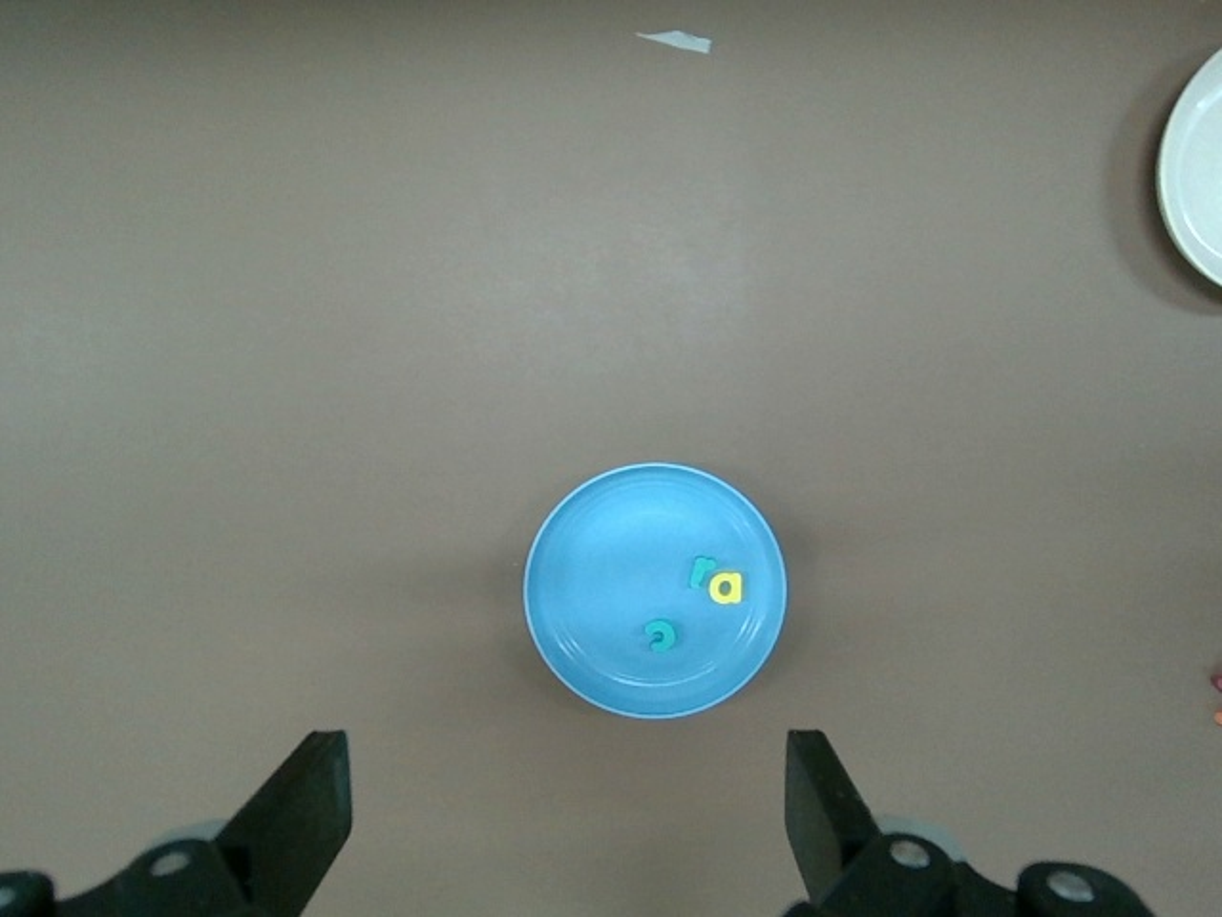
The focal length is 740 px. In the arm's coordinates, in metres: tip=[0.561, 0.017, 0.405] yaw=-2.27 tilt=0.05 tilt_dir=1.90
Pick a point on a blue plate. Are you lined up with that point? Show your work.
Blue plate: at (655, 568)
Spot straight below the gripper: (616, 481)
Offset right in the image ≈ 0.029 m
Offset up in the image ≈ -0.070 m
Image right, in the arm's axes = (cos(yaw), sin(yaw)) = (cos(-2.27), sin(-2.27)) = (-0.644, -0.765)
Image up, in the arm's axes = (-sin(yaw), cos(yaw)) = (0.765, -0.644)
Move = offset right × image right + offset up × image up = 0.029 × (-0.644, -0.765) + (-0.070) × (0.765, -0.644) = (-0.072, 0.023) m
Goal = tip + move = (0.561, 0.017) + (-0.072, 0.023) = (0.489, 0.040) m
Distance to move = √((-0.072)² + 0.023²) = 0.076 m
Lined up (within 0.02 m)? 0.076 ≥ 0.02, so no
